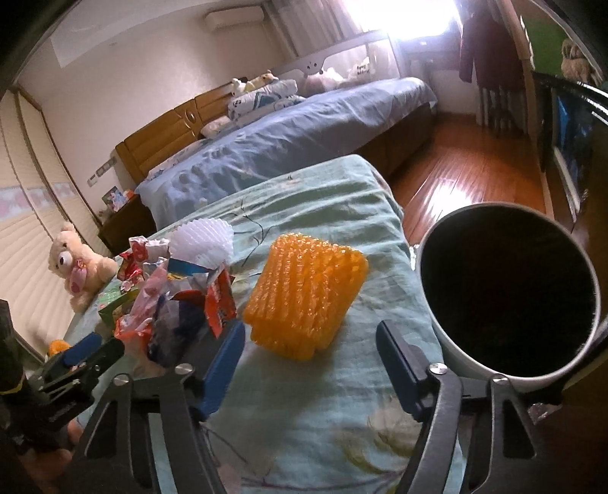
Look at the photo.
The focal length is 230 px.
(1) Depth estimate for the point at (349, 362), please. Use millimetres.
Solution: The depth is 135 millimetres.
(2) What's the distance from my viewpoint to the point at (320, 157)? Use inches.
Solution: I'd say 28.8 inches.
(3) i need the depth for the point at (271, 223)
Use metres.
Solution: Close to 0.290 metres.
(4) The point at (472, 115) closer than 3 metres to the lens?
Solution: yes
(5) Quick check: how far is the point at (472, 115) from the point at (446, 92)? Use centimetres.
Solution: Roughly 34.3 centimetres.
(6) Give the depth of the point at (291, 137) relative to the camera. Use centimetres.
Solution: The point at (291, 137) sits about 65.2 centimetres away.
